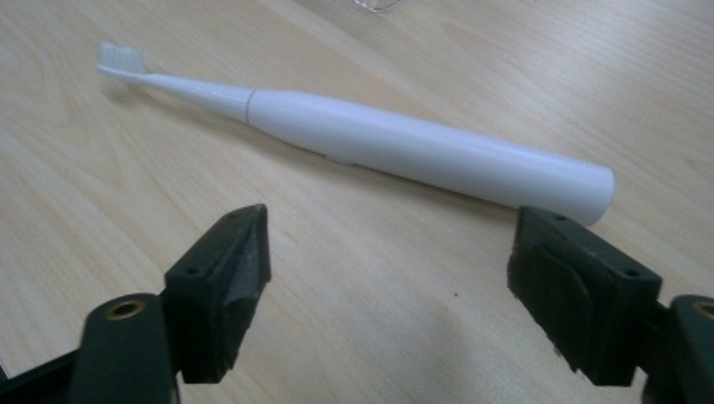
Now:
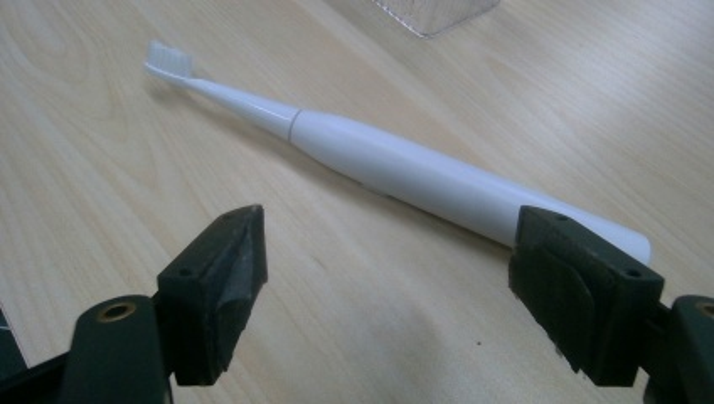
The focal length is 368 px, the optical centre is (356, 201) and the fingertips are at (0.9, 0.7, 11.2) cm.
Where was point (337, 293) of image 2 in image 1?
[309, 263]
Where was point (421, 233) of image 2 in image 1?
[390, 196]
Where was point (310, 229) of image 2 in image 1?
[278, 206]
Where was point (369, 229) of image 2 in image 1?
[336, 199]
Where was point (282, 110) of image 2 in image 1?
[237, 93]
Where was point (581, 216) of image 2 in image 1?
[544, 158]
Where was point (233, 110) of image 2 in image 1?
[190, 100]
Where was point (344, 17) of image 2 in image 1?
[296, 2]
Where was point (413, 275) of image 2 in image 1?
[384, 237]
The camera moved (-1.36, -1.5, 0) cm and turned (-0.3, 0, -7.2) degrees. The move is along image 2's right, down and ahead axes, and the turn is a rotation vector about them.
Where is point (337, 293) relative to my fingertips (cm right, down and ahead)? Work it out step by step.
In image 1: (309, 263)
Lens distortion: small
With the camera's turn undone = (309, 263) rotated by (0.3, 0, 7.2) degrees = (302, 255)
Parallax in y = 255 - 293 = -38 px
Pixels from centre = 255 - 201 = 54 px
Depth = (focal length * move down - pixels from centre * move ahead) / parallax = (368 * (-1.5) - 54 * 0) / (-38) = (-552 - 0) / (-38) = -552 / (-38) = 14.5 cm
Right of the camera = (x - centre x) * depth / focal length = (337 - 356) * 14.5 / 368 = -0.7 cm
Down from the camera = (y - centre y) * depth / focal length = (293 - 201) * 14.5 / 368 = 3.6 cm
From the fingertips = (right, down, depth) - fingertips = (-0.7, 3.6, 14.5) - (0.9, 0.7, 11.2) = (-1.6, 2.9, 3.3) cm
Between the fingers? no
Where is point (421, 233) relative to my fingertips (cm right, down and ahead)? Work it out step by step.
In image 1: (390, 196)
Lens distortion: small
With the camera's turn undone = (390, 196) rotated by (0.3, 0, 7.2) degrees = (390, 198)
Parallax in y = 198 - 233 = -35 px
Pixels from centre = 198 - 201 = -3 px
Depth = (focal length * move down - pixels from centre * move ahead) / parallax = (368 * (-1.5) - (-3) * 0) / (-35) = (-552 - 0) / (-35) = -552 / (-35) = 15.8 cm
Right of the camera = (x - centre x) * depth / focal length = (421 - 356) * 15.8 / 368 = 2.8 cm
Down from the camera = (y - centre y) * depth / focal length = (233 - 201) * 15.8 / 368 = 1.4 cm
From the fingertips = (right, down, depth) - fingertips = (2.8, 1.4, 15.8) - (0.9, 0.7, 11.2) = (1.9, 0.7, 4.6) cm
Between the fingers? no
